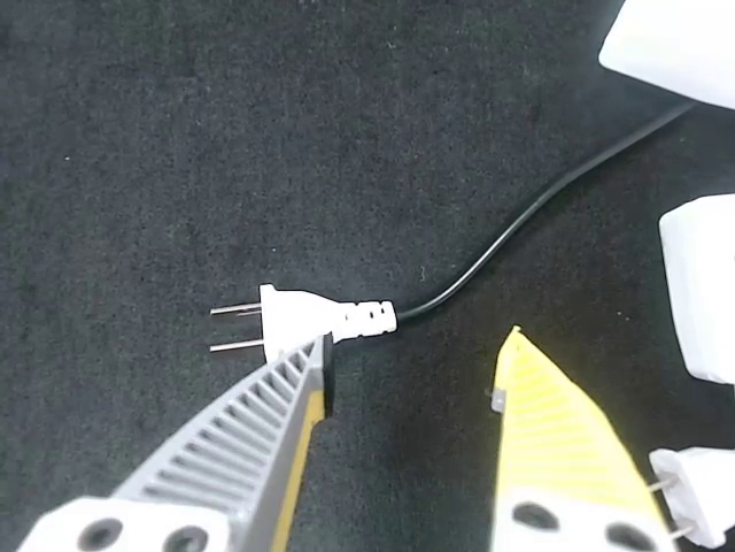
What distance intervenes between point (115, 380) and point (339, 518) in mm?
79

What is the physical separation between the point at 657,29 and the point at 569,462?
12.9 cm

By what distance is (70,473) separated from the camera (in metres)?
0.16

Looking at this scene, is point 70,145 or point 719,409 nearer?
point 719,409

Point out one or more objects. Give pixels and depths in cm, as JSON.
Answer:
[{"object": "white two-prong plug", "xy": [311, 316], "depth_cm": 15.0}]

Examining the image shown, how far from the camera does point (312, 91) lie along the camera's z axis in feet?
0.56

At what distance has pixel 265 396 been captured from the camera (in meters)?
0.10

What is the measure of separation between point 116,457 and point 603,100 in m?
0.18

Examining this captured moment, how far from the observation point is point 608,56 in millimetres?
162

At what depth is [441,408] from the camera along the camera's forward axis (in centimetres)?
15.4

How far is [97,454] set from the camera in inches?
6.22

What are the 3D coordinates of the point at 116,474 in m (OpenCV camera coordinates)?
(-0.071, 0.061, 0.157)

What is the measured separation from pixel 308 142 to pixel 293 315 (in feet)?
0.19

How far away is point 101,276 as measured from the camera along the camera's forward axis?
0.17 metres

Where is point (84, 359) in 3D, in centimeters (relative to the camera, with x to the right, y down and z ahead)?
(-8.4, 2.8, 16.2)

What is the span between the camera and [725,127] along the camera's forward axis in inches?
6.34
